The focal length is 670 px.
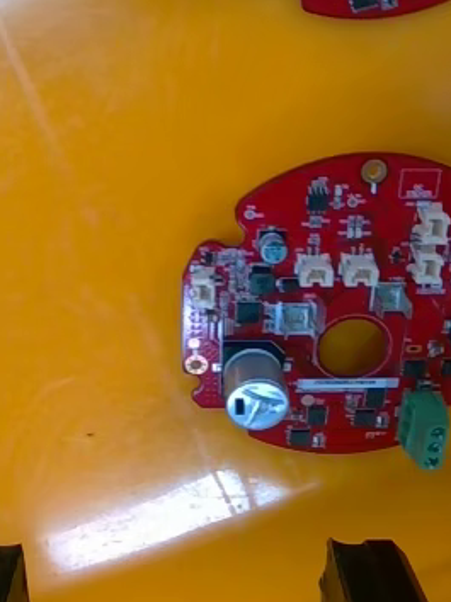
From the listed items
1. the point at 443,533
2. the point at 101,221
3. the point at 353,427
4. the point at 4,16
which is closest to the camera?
the point at 4,16

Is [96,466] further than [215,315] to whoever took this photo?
Yes

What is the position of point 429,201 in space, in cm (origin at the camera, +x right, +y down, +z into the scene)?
(4.9, -2.4, 16.4)

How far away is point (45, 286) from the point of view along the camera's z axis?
18.0cm

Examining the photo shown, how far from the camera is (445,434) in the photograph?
0.18 metres

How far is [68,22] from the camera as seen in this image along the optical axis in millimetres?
156

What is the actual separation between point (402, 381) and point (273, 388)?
43 millimetres

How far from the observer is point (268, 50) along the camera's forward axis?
162 millimetres

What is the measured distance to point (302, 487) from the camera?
20.9 centimetres

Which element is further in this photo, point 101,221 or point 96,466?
point 96,466

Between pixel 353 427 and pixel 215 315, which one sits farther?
pixel 353 427

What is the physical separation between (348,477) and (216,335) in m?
0.07

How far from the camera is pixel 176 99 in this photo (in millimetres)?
165

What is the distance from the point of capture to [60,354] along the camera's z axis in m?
0.19

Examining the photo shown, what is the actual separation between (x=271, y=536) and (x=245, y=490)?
0.062 ft

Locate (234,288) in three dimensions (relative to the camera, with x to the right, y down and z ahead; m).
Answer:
(0.002, -0.003, 0.171)

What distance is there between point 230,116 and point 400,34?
0.05 m

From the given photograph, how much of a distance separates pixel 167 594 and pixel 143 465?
0.05 m

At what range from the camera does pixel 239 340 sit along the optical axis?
0.18m

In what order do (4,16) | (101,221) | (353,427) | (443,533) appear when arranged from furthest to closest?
(443,533) → (353,427) → (101,221) → (4,16)

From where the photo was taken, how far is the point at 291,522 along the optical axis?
213 mm

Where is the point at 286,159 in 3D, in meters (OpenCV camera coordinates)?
(0.016, -0.037, 0.172)

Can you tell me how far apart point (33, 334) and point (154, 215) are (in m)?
0.05
